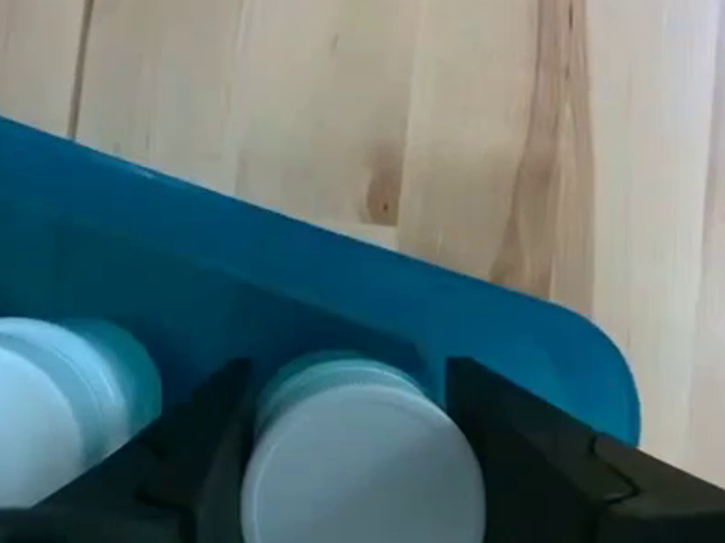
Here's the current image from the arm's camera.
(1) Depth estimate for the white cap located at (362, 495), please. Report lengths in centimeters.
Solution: Around 8.2 cm.
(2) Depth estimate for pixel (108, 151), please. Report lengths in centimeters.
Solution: Around 15.0 cm.
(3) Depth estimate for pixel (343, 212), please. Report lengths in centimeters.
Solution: Around 16.1 cm.
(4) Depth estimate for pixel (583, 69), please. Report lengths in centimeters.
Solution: Around 17.8 cm.
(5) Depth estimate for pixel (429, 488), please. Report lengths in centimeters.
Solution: Around 8.4 cm.
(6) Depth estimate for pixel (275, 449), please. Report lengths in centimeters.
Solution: Around 7.9 cm.
